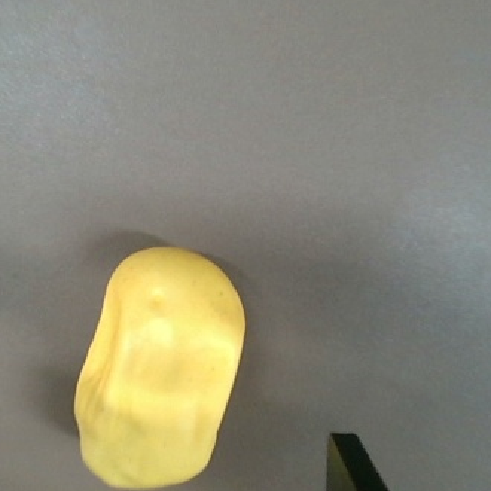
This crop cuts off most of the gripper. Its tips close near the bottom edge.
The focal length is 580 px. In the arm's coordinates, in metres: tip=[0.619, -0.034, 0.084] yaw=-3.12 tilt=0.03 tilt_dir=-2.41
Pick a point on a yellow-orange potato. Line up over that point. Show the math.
Yellow-orange potato: pixel (159, 366)
Going straight down, the gripper lands at: (160, 451)
Gap right in the image ≈ 0.001 m
Gap up in the image ≈ 0.028 m
Image right, in the arm's axes = (cos(yaw), sin(yaw)) = (cos(-3.12), sin(-3.12)) = (-1.000, -0.022)
Image up, in the arm's axes = (-sin(yaw), cos(yaw)) = (0.022, -1.000)
Move = gap right · image right + gap up · image up = 0.001 · (-1.000, -0.022) + 0.028 · (0.022, -1.000) = (0.000, -0.028) m
Goal = tip + move = (0.619, -0.034) + (0.000, -0.028) = (0.619, -0.062) m
Length of the move = √(0.000² + (-0.028)²) = 0.028 m
Lined up before moving (within 0.02 m)? 0.028 ≥ 0.02, so no
